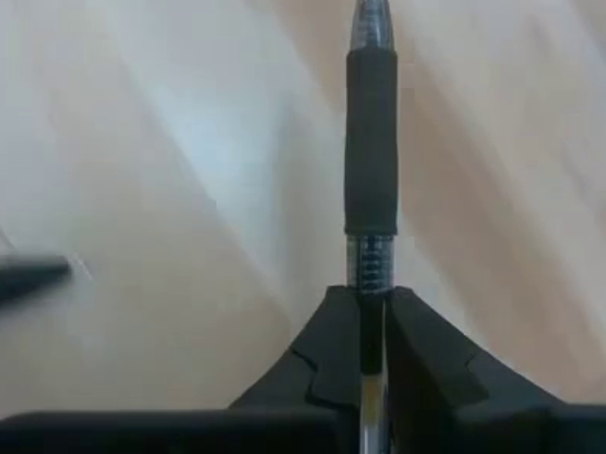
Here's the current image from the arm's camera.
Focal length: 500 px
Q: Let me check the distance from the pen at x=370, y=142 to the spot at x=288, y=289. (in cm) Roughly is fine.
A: 5
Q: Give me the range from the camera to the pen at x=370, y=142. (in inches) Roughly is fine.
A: 4
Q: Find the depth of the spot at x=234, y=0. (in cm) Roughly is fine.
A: 14
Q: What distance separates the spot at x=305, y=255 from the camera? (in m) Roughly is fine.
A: 0.14
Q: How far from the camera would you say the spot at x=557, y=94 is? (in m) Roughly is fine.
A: 0.17
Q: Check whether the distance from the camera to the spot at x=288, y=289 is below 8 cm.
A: no
